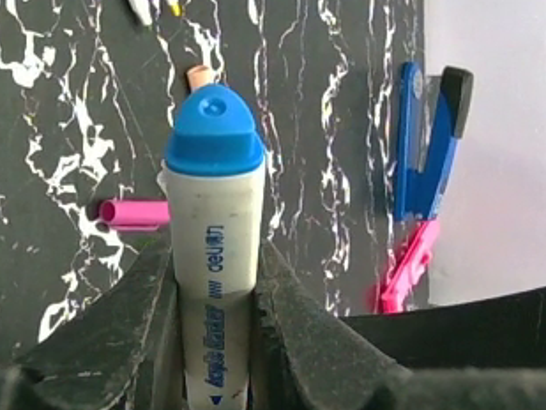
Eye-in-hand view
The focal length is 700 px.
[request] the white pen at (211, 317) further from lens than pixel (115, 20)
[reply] no
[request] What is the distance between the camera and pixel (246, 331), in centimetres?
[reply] 12.2 cm
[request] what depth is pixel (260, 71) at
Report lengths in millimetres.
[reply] 428 mm
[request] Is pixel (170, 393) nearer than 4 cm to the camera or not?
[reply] no
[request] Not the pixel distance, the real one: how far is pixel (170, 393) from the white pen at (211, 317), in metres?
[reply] 0.025 m
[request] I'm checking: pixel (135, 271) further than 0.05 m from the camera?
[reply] yes
